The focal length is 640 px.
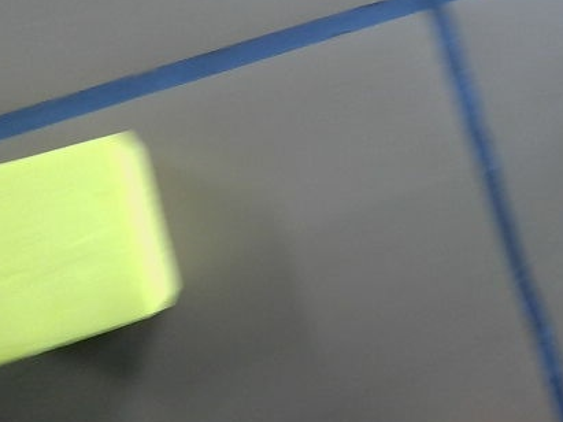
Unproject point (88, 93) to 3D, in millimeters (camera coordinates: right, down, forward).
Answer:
(-82, -50, 275)

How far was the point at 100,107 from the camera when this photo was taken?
0.905 ft

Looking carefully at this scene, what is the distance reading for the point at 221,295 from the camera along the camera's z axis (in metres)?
0.28

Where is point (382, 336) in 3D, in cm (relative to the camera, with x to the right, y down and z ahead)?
(4.6, 5.7, 29.0)

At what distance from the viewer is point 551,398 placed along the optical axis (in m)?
0.30

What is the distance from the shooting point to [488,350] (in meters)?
0.30

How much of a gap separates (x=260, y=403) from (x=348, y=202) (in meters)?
0.10

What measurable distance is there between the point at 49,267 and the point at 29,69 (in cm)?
10.3

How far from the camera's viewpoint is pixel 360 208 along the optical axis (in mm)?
288

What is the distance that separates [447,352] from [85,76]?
7.98 inches

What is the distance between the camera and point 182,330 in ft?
0.92

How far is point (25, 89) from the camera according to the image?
27.3 centimetres

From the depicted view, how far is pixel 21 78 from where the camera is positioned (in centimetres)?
27.3

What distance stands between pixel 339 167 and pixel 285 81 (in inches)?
1.80

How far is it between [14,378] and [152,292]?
0.10 m

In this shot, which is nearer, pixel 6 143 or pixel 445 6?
pixel 6 143

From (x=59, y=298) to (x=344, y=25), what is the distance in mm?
168

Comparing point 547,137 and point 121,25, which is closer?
point 121,25

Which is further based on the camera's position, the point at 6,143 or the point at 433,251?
the point at 433,251

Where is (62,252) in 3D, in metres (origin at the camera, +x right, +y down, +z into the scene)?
(-0.072, 0.014, 0.215)

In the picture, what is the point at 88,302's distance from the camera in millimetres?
215
